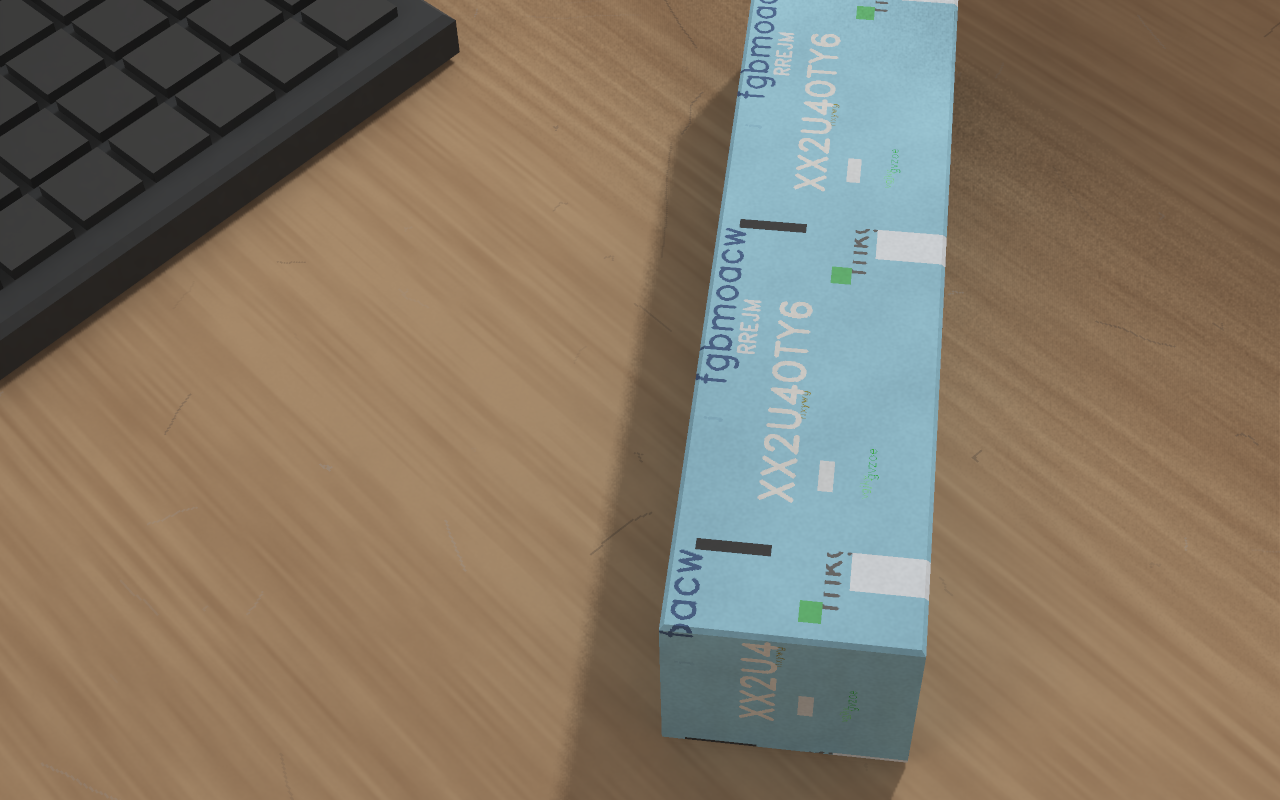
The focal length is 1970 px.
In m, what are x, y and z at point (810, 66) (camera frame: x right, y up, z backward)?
(0.036, 0.070, -0.416)

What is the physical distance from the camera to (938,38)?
0.420 m

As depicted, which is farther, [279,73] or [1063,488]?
[279,73]

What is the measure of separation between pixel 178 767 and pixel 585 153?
17.2 centimetres

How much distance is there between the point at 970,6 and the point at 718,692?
0.702 feet

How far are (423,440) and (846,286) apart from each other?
0.307ft

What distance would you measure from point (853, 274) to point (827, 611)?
77 mm

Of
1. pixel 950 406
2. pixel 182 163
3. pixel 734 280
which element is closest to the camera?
pixel 734 280

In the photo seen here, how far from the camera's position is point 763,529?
13.50 inches

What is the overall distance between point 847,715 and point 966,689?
0.104 ft

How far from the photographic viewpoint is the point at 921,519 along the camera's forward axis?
1.127 feet

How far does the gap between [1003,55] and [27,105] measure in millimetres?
228

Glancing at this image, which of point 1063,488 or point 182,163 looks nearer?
point 1063,488

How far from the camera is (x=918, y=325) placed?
1.217 feet

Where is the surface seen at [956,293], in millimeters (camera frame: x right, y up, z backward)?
(69, 23, -427)

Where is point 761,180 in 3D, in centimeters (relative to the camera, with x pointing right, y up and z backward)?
(2.4, 4.4, -39.5)

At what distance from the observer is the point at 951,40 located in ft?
1.378

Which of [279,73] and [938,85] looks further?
[279,73]

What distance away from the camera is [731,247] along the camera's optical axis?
0.384 m

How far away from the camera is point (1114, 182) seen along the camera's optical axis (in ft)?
1.464

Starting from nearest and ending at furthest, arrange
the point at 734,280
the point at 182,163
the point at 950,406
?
1. the point at 734,280
2. the point at 950,406
3. the point at 182,163

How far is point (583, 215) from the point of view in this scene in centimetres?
44.4

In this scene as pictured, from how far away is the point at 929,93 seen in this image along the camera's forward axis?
410 millimetres
